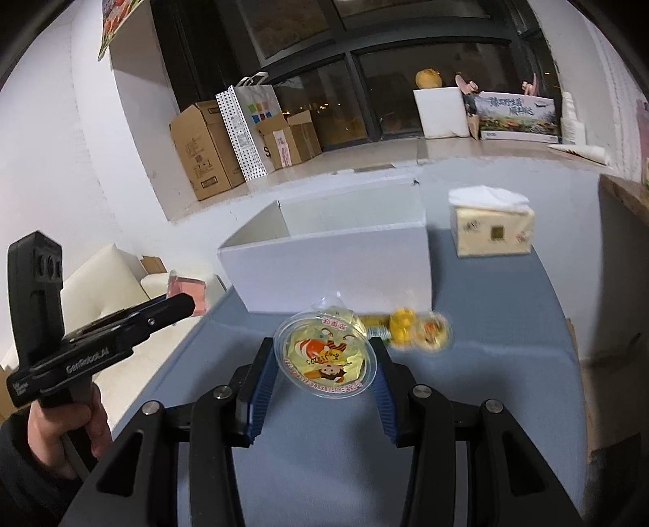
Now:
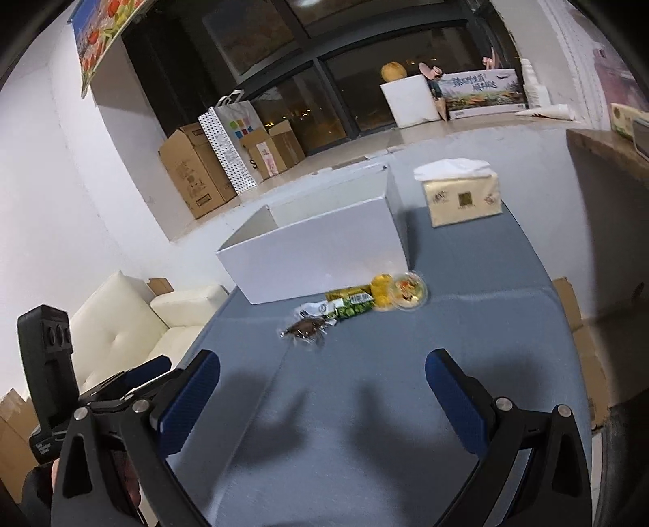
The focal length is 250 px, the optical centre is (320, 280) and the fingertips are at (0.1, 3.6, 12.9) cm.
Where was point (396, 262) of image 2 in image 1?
[418, 292]
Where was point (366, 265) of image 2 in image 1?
[384, 292]
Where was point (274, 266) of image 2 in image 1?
[280, 276]
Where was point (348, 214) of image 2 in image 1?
[376, 236]
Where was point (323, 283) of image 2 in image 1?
[330, 301]
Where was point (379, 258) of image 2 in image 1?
[399, 286]
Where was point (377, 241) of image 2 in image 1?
[401, 269]
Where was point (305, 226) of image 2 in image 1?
[323, 241]
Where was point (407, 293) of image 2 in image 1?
[430, 336]
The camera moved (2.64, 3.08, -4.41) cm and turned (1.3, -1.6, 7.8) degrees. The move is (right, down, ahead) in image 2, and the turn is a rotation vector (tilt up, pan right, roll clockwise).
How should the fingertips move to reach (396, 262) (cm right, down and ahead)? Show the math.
Match in image 1: (418, 292)
Lens distortion: too large to triangulate
Depth ≈ 31.6 cm
Right of the camera ≈ 9.9 cm
Down from the camera ≈ -2.4 cm
From the fingertips = (right, down, depth) - fingertips = (9.9, -2.4, 31.6) - (0.1, 3.6, 12.9) = (9.8, -6.0, 18.7) cm
If I closed now, would that point be between the fingertips? no
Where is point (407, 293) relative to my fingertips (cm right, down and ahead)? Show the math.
Match in image 1: (430, 336)
Lens distortion: too large to triangulate
Depth ≈ 27.4 cm
Right of the camera ≈ 9.9 cm
Down from the camera ≈ 1.5 cm
From the fingertips = (right, down, depth) - fingertips = (9.9, 1.5, 27.4) - (0.1, 3.6, 12.9) = (9.8, -2.1, 14.5) cm
If I closed now, would that point be between the fingertips? no
